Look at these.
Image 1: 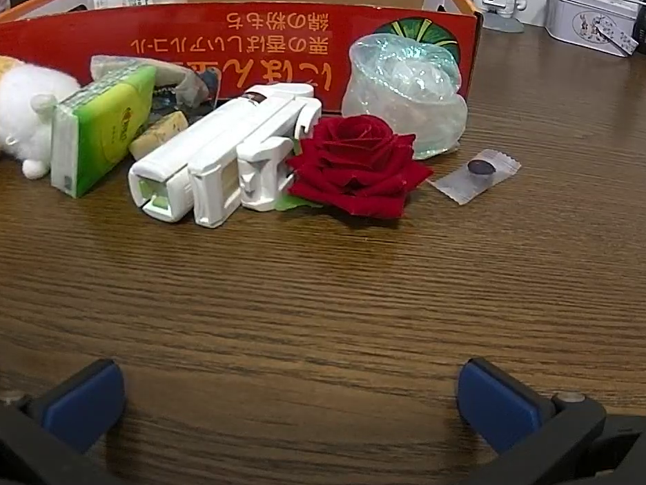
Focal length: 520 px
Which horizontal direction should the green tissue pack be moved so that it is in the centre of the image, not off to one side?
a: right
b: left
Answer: a
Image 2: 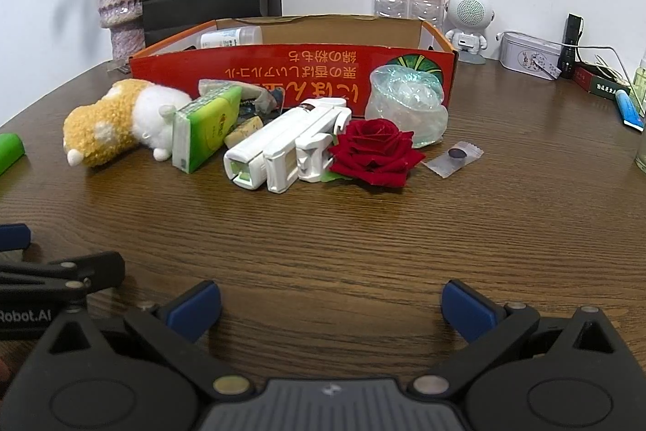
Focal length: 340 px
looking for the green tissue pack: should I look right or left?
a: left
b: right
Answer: a
